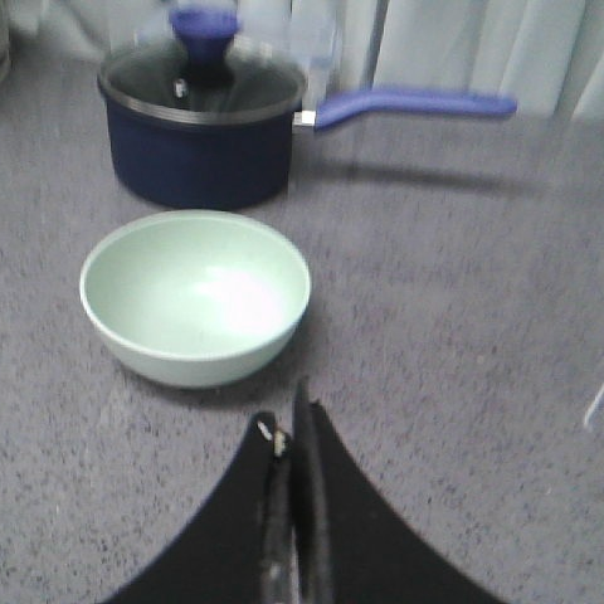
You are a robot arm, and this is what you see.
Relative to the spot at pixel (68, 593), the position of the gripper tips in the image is higher.
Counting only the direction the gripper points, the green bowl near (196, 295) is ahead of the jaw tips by 0.304 m.
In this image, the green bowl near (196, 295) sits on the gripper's left.
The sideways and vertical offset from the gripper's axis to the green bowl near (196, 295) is 0.062 m to the left and 0.085 m down.
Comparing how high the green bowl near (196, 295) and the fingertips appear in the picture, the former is higher.
